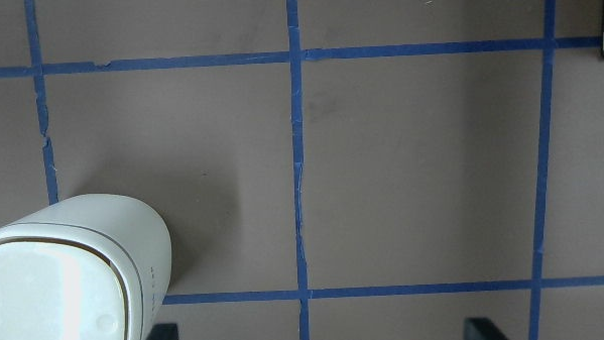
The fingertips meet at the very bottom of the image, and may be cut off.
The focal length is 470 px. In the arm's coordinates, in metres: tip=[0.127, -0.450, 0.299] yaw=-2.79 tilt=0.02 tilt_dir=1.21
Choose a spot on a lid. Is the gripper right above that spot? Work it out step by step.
Lid: at (46, 302)
Where the gripper would land: (301, 187)
Offset right in the image ≈ -0.186 m
Offset up in the image ≈ -0.059 m
Image right, in the arm's axes = (cos(yaw), sin(yaw)) = (cos(-2.79), sin(-2.79)) = (-0.939, -0.344)
Image up, in the arm's axes = (-sin(yaw), cos(yaw)) = (0.344, -0.939)
Move = offset right · image right + offset up · image up = -0.186 · (-0.939, -0.344) + (-0.059) · (0.344, -0.939) = (0.154, 0.119) m
Target = tip + move = (0.127, -0.450) + (0.154, 0.119) = (0.281, -0.331) m
Length of the move = √(0.154² + 0.119²) = 0.195 m
Lined up (within 0.02 m)? 0.195 ≥ 0.02, so no
